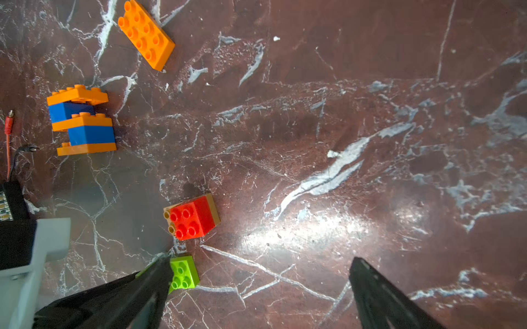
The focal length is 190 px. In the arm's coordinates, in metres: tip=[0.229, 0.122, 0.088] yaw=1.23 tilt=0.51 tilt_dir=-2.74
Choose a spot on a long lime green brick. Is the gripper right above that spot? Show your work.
Long lime green brick: pixel (185, 280)
Going straight down, the gripper lands at: (291, 212)
Gap right in the image ≈ -0.119 m
Gap up in the image ≈ -0.089 m
Image right, in the arm's axes = (cos(yaw), sin(yaw)) = (cos(1.23), sin(1.23)) = (0.334, 0.942)
Image up, in the arm's axes = (-sin(yaw), cos(yaw)) = (-0.942, 0.334)
Move = gap right * image right + gap up * image up = -0.119 * (0.334, 0.942) + (-0.089) * (-0.942, 0.334) = (0.044, -0.142) m
Goal = tip + move = (0.229, 0.122) + (0.044, -0.142) = (0.273, -0.020) m
Distance to move = sqrt(0.044^2 + (-0.142)^2) = 0.149 m
Lined up (within 0.02 m)? 0.149 >= 0.02, so no
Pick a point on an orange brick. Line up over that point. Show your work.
Orange brick: pixel (149, 38)
Going straight down, the gripper lands at: (291, 212)
Gap right in the image ≈ -0.144 m
Gap up in the image ≈ 0.157 m
Image right, in the arm's axes = (cos(yaw), sin(yaw)) = (cos(1.23), sin(1.23)) = (0.334, 0.942)
Image up, in the arm's axes = (-sin(yaw), cos(yaw)) = (-0.942, 0.334)
Move = gap right * image right + gap up * image up = -0.144 * (0.334, 0.942) + 0.157 * (-0.942, 0.334) = (-0.196, -0.083) m
Goal = tip + move = (0.229, 0.122) + (-0.196, -0.083) = (0.033, 0.039) m
Distance to move = sqrt((-0.196)^2 + (-0.083)^2) = 0.213 m
Lined up before moving (within 0.02 m)? 0.213 >= 0.02, so no
